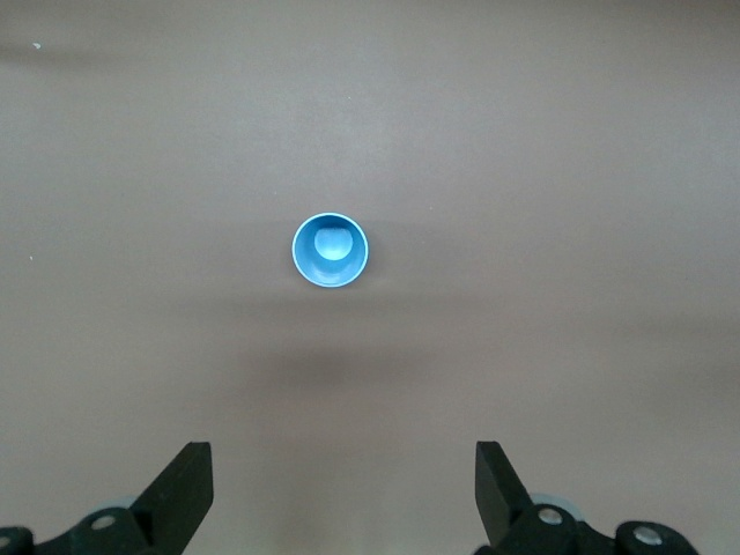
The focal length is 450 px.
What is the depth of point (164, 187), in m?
0.545
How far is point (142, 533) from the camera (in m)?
0.105
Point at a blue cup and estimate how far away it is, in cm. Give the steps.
Pixel: (330, 243)
Opposite edges: (293, 250), (368, 250)
Apparent size = 368 - 293 = 75 px
Real size ~ 8.4 cm
Distance = focal length * real size / apparent size = 450 * 8.4 / 75 = 50.4 cm
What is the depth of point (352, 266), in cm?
52.2
